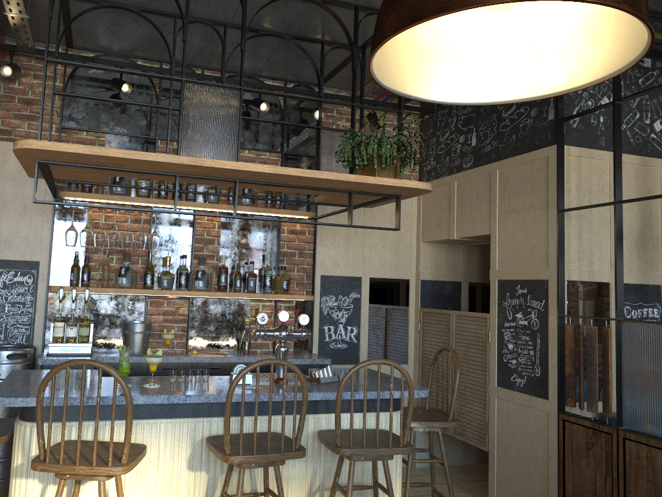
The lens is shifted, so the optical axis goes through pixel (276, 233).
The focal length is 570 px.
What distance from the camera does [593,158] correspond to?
380 cm

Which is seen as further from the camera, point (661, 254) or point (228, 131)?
point (661, 254)

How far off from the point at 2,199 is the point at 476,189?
142 inches

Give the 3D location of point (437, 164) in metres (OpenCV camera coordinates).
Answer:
(1.42, -0.61, 5.04)

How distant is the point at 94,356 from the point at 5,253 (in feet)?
3.31

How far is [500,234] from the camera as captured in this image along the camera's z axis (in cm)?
417

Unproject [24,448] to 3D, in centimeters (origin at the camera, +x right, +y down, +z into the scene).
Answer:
(-120, 102, 271)

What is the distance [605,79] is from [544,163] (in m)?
3.24

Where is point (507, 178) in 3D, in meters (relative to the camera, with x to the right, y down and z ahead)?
(1.68, -0.40, 4.14)

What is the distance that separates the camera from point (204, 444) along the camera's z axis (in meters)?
2.96

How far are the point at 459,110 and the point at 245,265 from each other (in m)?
2.21

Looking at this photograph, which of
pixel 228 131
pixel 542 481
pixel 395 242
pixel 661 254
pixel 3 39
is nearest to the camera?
pixel 228 131

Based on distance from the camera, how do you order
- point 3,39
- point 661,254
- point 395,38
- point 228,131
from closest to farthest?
point 395,38
point 228,131
point 661,254
point 3,39

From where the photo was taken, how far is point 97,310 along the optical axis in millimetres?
4368

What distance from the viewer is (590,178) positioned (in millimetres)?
3778

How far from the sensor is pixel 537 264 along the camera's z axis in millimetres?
3806

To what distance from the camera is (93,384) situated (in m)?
3.02

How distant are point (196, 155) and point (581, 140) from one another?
255 centimetres

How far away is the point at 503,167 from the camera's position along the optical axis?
4187 millimetres

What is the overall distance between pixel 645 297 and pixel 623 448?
47.7 inches

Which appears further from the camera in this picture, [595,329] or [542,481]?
[542,481]

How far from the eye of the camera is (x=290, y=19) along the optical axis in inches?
151

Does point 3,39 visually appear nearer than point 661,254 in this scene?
No
